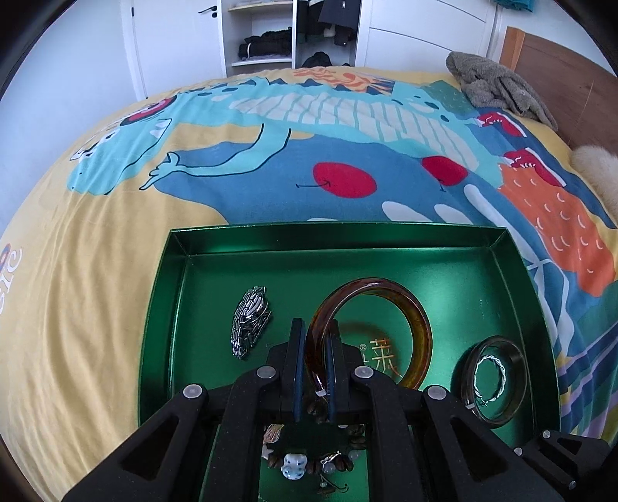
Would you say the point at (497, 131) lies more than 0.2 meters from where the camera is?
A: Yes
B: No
A
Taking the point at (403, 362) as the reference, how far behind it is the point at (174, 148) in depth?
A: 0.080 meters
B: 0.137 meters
B
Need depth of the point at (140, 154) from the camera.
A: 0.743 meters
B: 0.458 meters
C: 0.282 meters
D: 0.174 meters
C
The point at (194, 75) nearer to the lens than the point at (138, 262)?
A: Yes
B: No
B
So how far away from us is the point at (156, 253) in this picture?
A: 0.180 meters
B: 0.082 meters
A
